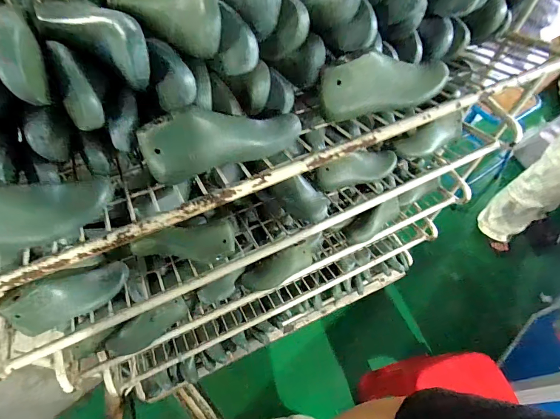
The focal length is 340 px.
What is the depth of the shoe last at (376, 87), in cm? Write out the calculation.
Endpoints: (319, 95), (448, 69)
Actual size ≈ 18.4 cm
Size in the image = √((448 - 319)² + (95 - 69)²) = 132 px
Distance from the camera = focal length × actual size / size in the image = 340 × 18.4 / 132 = 47.4 cm
